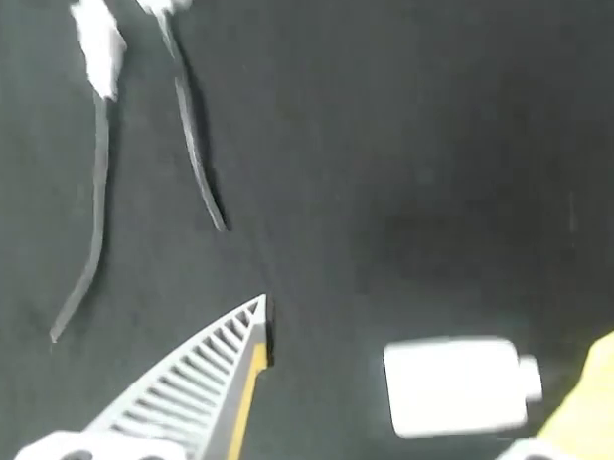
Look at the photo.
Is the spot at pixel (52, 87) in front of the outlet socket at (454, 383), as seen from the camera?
No.
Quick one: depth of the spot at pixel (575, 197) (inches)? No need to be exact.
8
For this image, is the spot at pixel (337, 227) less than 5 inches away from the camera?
No.
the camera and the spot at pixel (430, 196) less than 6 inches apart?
No.
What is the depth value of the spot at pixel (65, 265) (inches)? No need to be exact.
8
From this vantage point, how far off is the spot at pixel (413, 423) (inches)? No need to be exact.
8
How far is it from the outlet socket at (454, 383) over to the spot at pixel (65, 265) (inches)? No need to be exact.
7
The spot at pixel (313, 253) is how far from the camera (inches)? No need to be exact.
8
